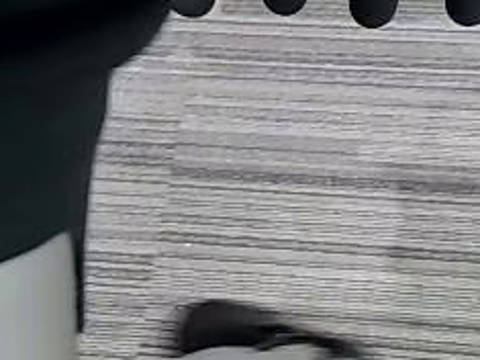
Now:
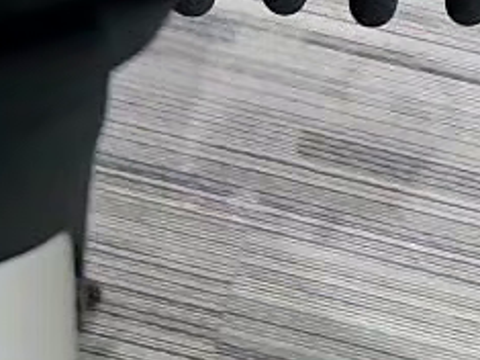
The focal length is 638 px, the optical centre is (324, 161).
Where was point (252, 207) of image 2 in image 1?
[189, 58]
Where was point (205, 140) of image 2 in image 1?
hidden
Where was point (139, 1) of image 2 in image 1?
on the gripper
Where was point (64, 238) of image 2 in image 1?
on the gripper
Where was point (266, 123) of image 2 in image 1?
out of view
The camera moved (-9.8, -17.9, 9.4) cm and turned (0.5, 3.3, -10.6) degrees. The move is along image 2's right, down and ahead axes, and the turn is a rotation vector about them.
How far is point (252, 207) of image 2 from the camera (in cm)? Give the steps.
Match in image 1: (189, 58)
Lens distortion: small
With the camera's turn undone = (189, 58) rotated by (-0.5, -3.3, 10.6) degrees = (172, 36)
Shift in y = 36 - 207 = -171 px
Pixels from centre = 36 - 161 = -125 px
Depth = (focal length * move down - pixels from centre * move ahead) / shift = (638 * (-17.9) - (-125) * 9.4) / (-171) = (-11420.2 - (-1175)) / (-171) = -10245.2 / (-171) = 59.9 cm
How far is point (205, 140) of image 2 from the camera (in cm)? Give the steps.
Match in image 1: hidden, so can't triangulate
Estimated depth ~ 61.5 cm
